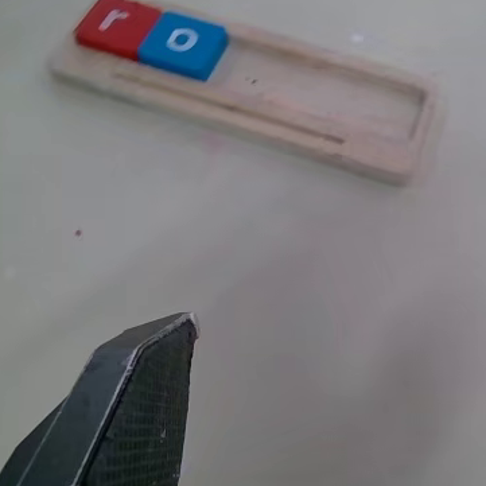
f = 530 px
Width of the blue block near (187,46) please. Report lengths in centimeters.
3.4cm
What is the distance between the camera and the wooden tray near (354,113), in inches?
9.6in
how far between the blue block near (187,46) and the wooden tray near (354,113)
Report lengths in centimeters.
8.2cm
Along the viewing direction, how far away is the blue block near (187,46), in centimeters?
24.1cm
